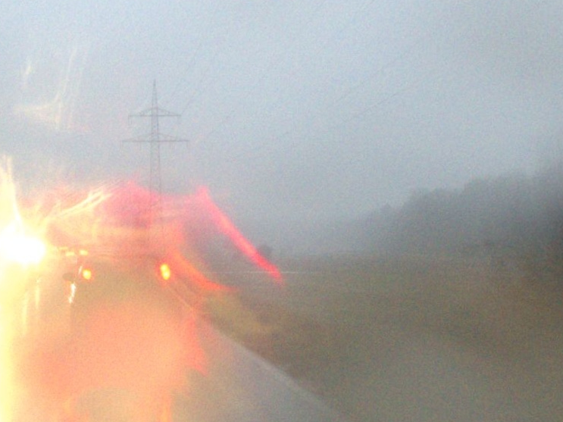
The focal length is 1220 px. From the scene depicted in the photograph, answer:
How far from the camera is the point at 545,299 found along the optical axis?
48.5 feet

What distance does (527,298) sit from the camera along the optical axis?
14.9 m

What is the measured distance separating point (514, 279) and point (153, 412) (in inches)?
212

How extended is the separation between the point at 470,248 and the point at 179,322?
4082 millimetres

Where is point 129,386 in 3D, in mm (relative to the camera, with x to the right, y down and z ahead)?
(-2113, 2330, 16855)

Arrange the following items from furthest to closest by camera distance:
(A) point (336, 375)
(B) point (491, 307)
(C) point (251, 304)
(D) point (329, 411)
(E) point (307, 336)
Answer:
(C) point (251, 304) > (E) point (307, 336) > (B) point (491, 307) > (A) point (336, 375) > (D) point (329, 411)

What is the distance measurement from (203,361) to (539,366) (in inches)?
180

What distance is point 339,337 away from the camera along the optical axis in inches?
698

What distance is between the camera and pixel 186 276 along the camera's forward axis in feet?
56.2

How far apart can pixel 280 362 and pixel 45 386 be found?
325 centimetres

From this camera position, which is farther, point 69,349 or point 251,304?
point 251,304

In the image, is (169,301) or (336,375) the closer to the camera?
(336,375)

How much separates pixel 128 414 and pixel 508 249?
18.3ft

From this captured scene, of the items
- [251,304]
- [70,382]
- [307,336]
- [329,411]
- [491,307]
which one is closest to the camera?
[329,411]

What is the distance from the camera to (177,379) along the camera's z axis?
17.0 metres

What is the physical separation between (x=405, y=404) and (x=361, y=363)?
327cm

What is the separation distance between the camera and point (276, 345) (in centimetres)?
1773

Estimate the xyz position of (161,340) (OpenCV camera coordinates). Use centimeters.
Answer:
(-168, 172, 1703)

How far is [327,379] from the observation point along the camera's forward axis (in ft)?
44.5

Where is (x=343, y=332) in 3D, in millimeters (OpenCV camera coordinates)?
(876, 1658, 17613)

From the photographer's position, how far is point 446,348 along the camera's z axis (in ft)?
57.5

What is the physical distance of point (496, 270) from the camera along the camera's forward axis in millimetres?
14565
